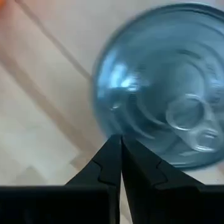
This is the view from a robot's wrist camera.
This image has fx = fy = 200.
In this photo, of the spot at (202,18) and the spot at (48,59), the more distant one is the spot at (48,59).
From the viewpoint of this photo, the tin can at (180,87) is 13 cm away.
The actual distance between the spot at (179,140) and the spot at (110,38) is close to 8 cm.
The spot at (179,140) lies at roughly 13 cm from the camera.
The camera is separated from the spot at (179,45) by 12 cm.
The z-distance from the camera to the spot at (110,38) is 13 cm.
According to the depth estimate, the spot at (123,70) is 13 cm from the camera.
